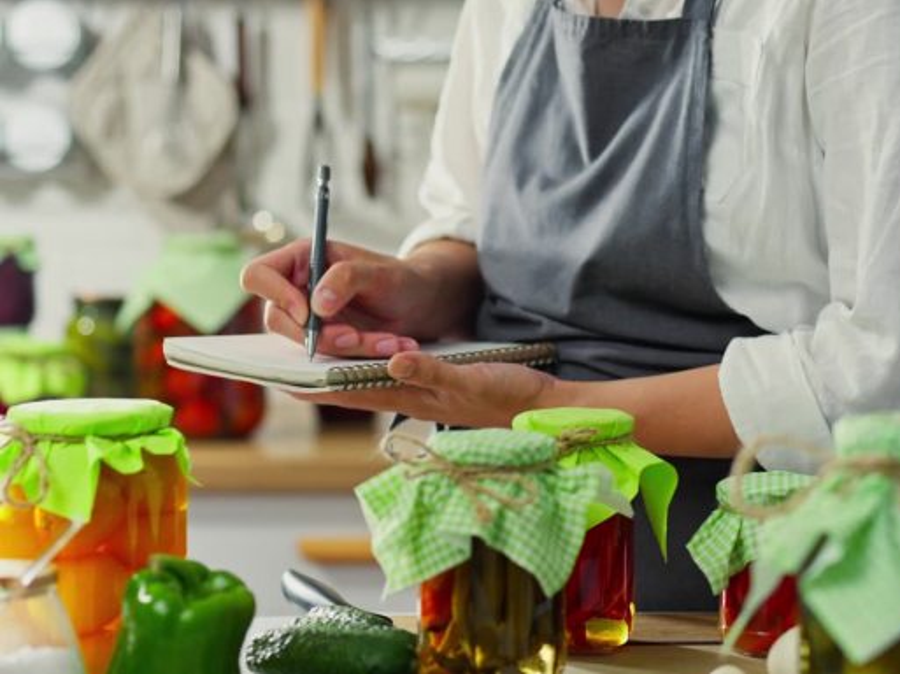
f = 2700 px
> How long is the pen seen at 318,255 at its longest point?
about 0.13 meters
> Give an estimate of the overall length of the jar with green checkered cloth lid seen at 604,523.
about 0.14 meters
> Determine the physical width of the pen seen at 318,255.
about 0.01 meters
